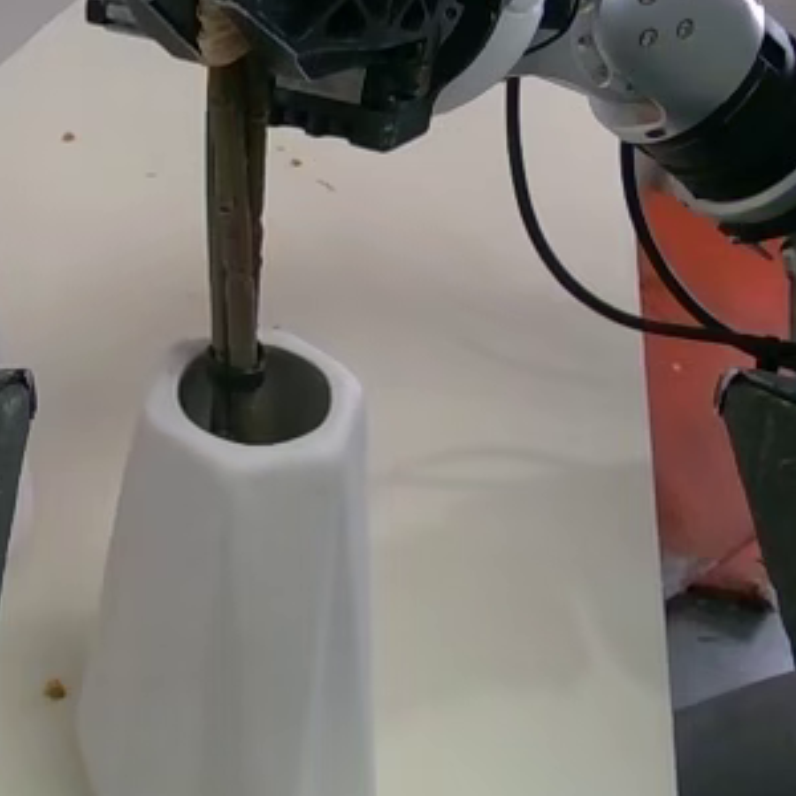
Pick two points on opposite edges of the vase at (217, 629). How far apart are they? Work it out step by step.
Real size ~ 5.7 cm
Edge pixels: (99, 633), (367, 626)
Size in pixels = sqrt((367 - 99)**2 + (633 - 626)**2) = 268 px
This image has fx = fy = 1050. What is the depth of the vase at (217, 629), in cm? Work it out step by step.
Depth = focal length * real size / size in pixels = 1050 * 5.7 / 268 = 22.3 cm
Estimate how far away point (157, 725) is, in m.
0.22
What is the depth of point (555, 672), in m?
0.32
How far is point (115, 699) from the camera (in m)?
0.23
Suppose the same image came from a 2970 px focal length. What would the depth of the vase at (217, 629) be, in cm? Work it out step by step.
Depth = focal length * real size / size in pixels = 2970 * 5.7 / 268 = 63.2 cm
